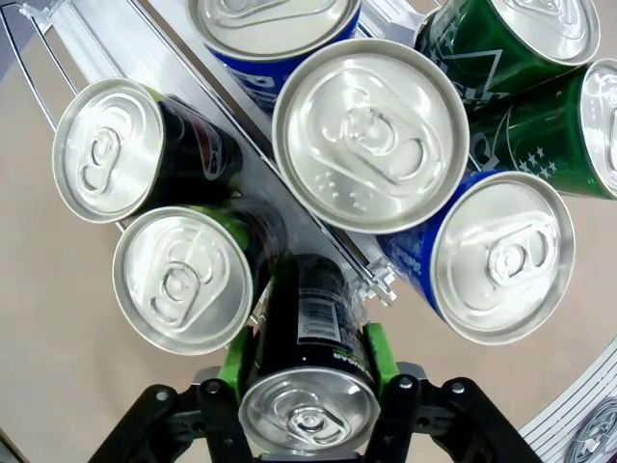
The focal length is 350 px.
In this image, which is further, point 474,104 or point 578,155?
point 474,104

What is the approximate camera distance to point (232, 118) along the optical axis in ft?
0.724

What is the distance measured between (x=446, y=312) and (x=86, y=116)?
137 mm

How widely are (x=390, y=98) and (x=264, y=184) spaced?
0.499 feet

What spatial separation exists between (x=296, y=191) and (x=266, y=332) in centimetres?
6.6

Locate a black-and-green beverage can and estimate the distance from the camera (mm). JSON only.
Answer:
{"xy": [310, 329], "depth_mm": 121}

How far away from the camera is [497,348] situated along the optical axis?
24.4 centimetres

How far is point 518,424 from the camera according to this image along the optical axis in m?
0.256

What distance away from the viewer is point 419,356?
0.805ft

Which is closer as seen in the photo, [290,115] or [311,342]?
[290,115]

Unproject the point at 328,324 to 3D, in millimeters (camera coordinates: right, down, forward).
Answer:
(7, 34, 127)

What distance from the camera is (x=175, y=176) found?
0.119 m

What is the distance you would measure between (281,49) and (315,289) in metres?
0.104

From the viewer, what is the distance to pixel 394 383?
0.335ft

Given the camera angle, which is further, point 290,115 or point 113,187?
point 113,187

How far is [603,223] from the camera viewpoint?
22.6 cm

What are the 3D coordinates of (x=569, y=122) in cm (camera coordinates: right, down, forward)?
(8.7, -3.7, 8.9)

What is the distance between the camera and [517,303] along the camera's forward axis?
92 millimetres
